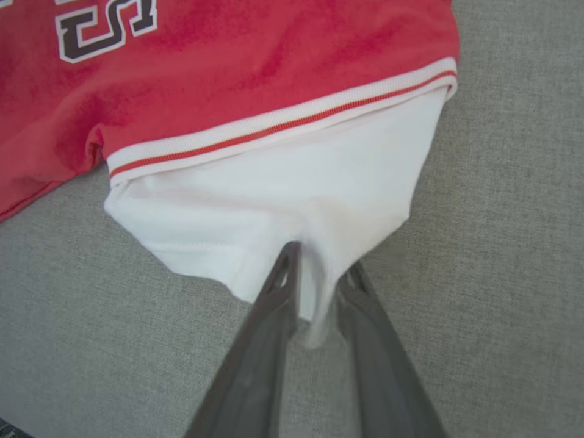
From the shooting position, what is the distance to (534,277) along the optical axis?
0.356 feet

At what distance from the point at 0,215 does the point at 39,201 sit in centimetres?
2.8

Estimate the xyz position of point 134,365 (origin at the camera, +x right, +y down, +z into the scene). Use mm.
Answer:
(-77, 72, 156)

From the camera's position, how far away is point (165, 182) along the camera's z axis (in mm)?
146

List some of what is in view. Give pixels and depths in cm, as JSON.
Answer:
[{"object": "white sleeve", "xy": [279, 201], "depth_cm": 12.9}]

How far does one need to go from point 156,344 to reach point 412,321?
0.120 m

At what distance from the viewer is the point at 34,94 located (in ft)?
0.619

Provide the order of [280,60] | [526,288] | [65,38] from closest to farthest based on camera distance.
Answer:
[526,288]
[280,60]
[65,38]

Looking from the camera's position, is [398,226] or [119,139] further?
[119,139]

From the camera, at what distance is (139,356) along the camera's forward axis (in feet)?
0.509

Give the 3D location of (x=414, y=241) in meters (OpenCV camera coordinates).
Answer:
(0.052, 0.010, 0.123)

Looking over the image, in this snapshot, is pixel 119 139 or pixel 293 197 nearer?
pixel 293 197

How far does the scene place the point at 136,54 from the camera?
0.167 meters

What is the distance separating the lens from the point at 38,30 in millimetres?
166

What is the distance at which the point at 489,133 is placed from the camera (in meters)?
0.122

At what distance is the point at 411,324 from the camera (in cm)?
11.9

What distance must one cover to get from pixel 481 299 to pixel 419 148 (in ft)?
0.216

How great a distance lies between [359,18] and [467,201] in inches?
3.66
